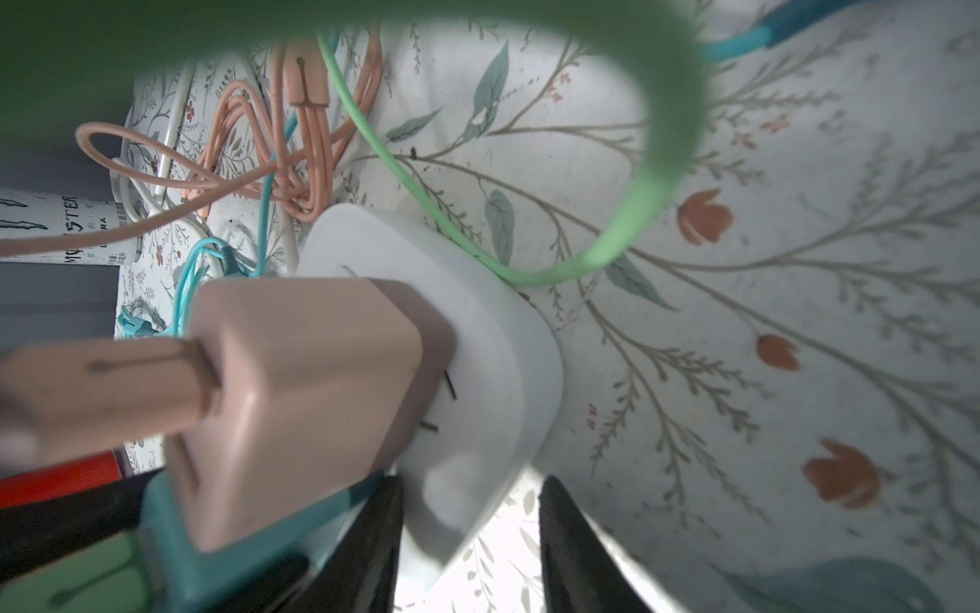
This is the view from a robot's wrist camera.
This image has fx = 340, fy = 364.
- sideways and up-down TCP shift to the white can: 34.1cm left and 1.4cm up
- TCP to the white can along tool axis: 23.6cm
